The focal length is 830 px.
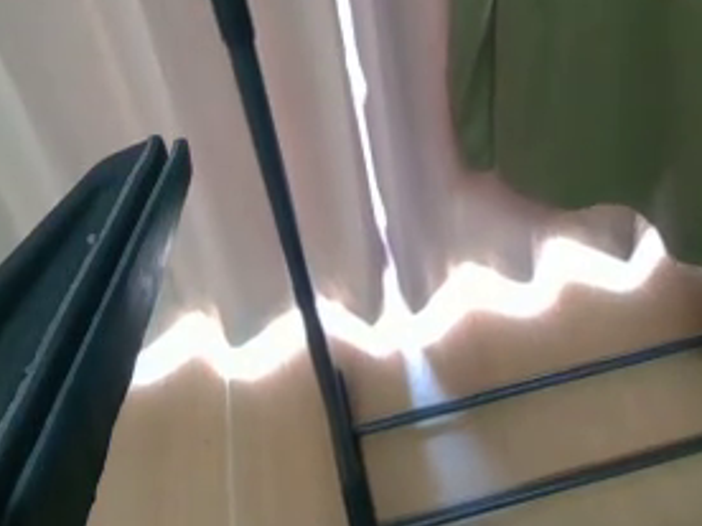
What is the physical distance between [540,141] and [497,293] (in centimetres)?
48.5

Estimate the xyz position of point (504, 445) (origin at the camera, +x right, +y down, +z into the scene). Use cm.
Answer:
(21.7, 25.0, 114.5)

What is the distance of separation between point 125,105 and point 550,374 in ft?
2.271

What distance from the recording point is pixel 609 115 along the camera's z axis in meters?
0.717

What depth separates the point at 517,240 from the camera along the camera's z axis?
3.842 feet

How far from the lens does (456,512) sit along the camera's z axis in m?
1.096

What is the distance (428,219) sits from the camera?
1.081 m

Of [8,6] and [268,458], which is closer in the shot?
[8,6]

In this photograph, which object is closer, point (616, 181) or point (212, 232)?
point (616, 181)

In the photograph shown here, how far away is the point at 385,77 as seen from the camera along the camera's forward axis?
89.6cm

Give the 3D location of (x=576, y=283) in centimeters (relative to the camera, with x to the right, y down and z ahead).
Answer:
(35.8, 3.0, 127.7)

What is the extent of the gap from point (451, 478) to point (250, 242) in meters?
0.419

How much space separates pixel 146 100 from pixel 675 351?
0.811 metres

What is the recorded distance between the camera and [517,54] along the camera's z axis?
0.730m

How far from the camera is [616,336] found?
1.219 meters

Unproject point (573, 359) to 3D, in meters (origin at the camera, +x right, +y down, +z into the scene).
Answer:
(0.333, 0.141, 1.207)

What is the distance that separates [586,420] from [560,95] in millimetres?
579

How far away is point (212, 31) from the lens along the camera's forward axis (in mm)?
874

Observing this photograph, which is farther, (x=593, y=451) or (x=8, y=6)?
(x=593, y=451)

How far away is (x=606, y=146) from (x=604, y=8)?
0.145 meters

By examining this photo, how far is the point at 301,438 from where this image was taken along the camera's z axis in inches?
47.76
